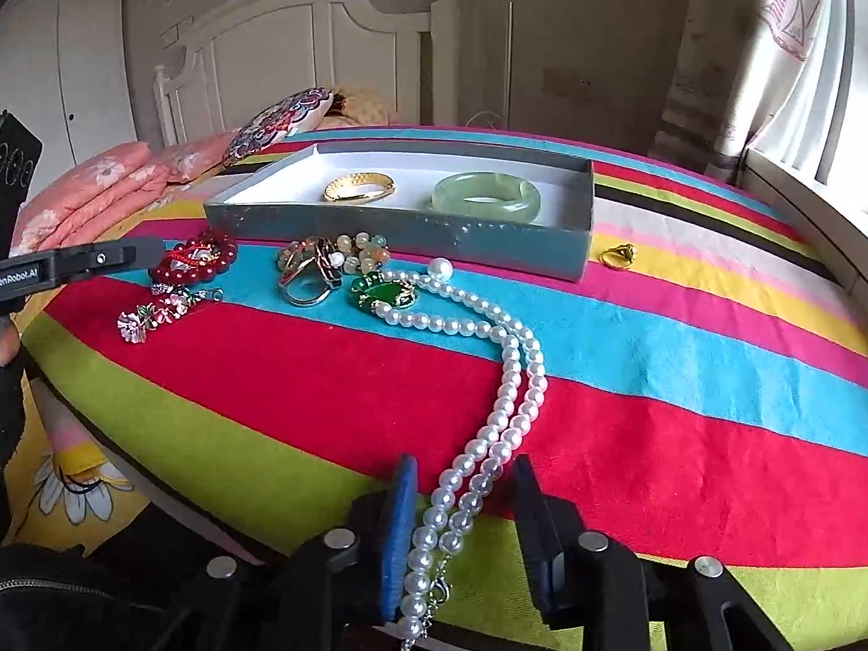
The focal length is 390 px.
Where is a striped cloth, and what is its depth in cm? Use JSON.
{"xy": [723, 409], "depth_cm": 14.7}
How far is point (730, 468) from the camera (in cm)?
12.7
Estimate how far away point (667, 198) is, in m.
0.338
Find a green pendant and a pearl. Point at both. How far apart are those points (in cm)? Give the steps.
Green pendant: pixel (370, 287), depth ≈ 19.7 cm
Pearl: pixel (440, 267), depth ≈ 20.4 cm
Difference across the image ≈ 3.8 cm
Depth difference = 20.4 - 19.7 = 0.7 cm
Distance = sqrt(difference across the image^2 + depth difference^2) = sqrt(3.8^2 + 0.7^2) = 3.9 cm
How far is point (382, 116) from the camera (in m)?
1.018
